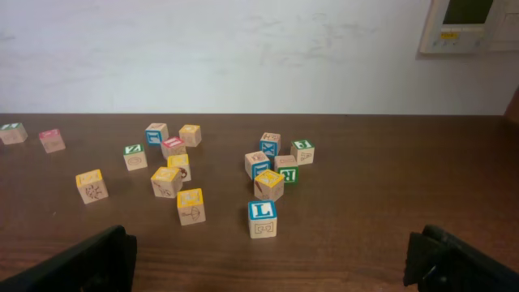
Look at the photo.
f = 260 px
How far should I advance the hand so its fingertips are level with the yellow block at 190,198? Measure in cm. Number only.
19.7
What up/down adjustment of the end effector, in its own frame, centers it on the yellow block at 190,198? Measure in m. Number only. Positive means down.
0.124
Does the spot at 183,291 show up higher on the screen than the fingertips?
no
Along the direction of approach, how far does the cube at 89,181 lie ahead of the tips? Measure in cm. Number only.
23.2
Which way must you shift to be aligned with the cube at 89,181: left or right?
left
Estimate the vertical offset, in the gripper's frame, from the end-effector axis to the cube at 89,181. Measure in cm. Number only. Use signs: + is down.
12.3
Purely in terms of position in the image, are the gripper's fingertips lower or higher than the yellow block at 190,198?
lower
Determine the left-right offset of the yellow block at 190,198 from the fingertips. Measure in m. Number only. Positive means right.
-0.084
